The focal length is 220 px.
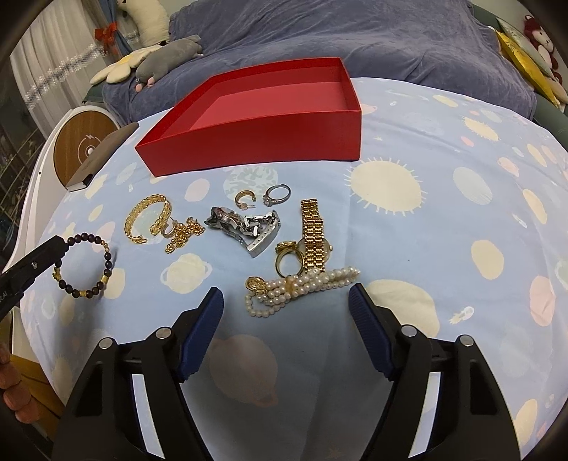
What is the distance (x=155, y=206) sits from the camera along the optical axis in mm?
200

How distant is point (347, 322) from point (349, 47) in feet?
2.819

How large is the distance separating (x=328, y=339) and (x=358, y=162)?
0.483ft

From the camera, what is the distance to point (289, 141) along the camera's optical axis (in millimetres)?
177

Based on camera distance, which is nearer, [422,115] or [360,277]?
[360,277]

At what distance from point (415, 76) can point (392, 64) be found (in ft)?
0.323

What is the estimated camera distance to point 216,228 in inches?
6.60

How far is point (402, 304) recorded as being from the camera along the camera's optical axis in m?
0.109

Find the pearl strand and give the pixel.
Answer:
(302,287)

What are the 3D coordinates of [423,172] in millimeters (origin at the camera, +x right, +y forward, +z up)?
(125, 162, 52)

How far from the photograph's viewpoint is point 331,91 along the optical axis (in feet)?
0.929

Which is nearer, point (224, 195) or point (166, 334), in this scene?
point (166, 334)

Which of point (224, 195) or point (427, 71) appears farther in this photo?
point (427, 71)

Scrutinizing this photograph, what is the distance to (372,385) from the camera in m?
0.087

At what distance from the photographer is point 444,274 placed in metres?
0.111

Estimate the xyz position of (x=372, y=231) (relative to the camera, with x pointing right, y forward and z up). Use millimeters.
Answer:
(60, 140, -1)

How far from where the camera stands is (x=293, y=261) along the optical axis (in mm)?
140

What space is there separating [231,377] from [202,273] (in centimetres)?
7.5
